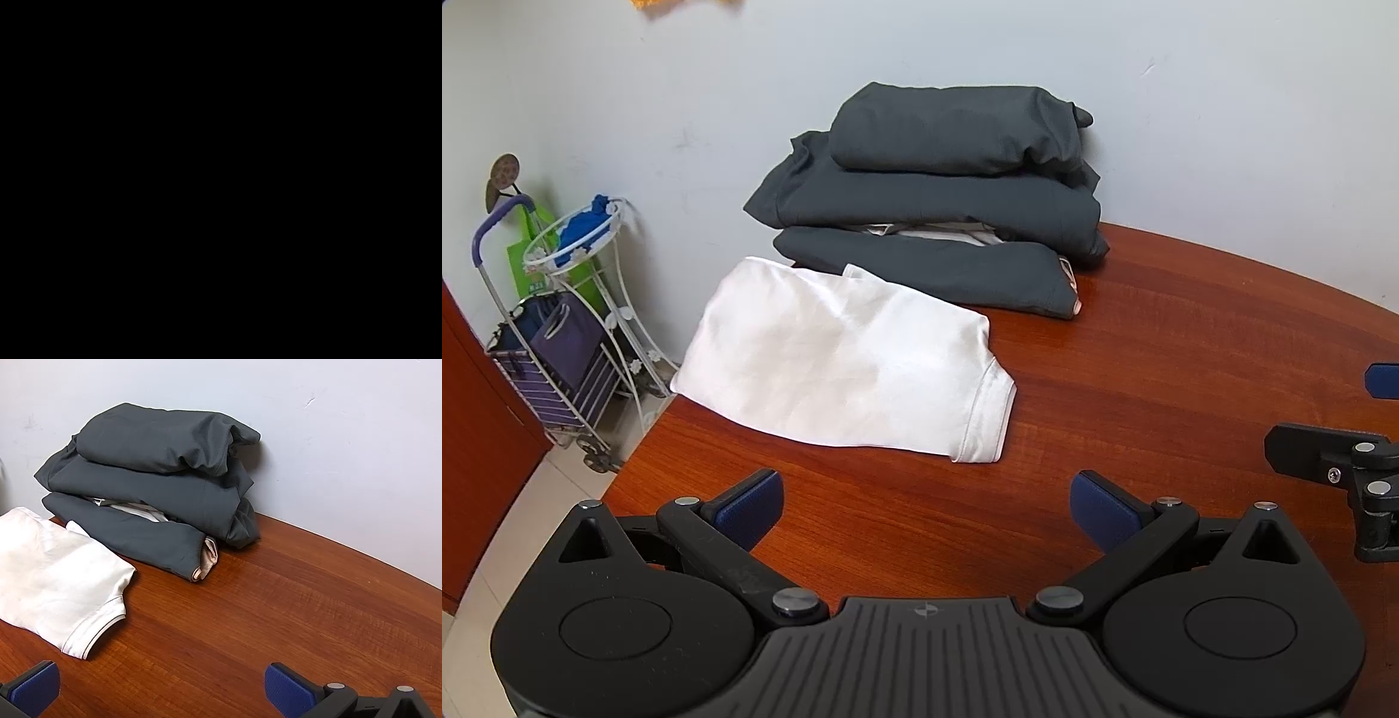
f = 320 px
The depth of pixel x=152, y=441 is 487 mm.
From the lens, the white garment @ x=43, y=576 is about 418 mm away.
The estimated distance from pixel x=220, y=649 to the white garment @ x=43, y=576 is 278 mm.
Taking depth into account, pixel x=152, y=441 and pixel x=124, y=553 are 186 mm apart.
